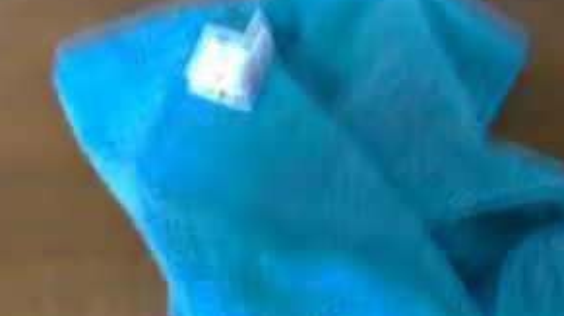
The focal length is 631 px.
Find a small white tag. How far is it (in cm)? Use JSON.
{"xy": [227, 62], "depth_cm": 20.1}
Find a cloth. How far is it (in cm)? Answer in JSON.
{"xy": [376, 227], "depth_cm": 17.8}
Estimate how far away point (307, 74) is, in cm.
21.3
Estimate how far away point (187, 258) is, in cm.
18.2
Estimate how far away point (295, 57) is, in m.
0.216
